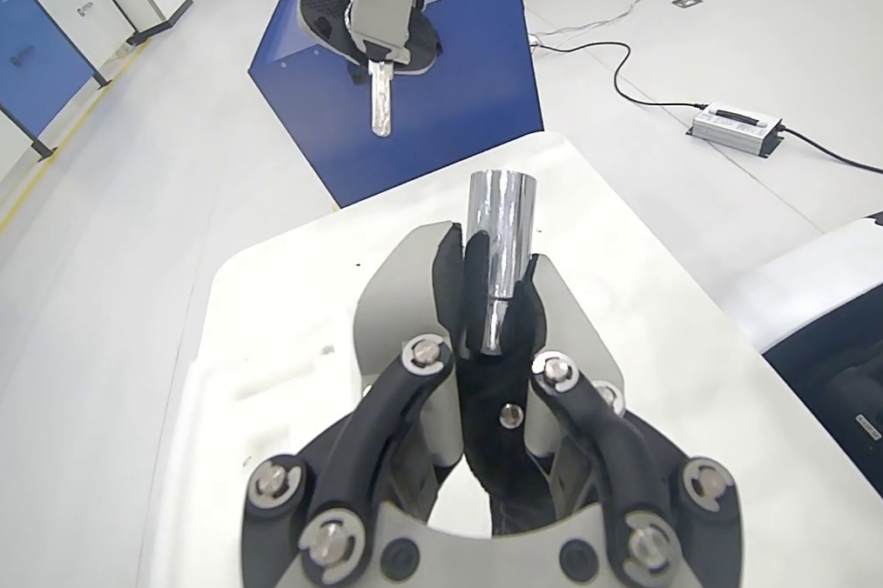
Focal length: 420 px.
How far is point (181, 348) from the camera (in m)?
1.396
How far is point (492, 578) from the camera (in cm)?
5.7
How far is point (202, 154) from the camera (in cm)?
234.0
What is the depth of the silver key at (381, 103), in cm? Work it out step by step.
True size ≈ 3.0 cm
Edges: (381, 63), (381, 136)
Size in the image = 136 - 63 = 73 px
Distance from the camera = focal length · true size / size in the image = 420 · 3.0 / 73 = 17.3 cm
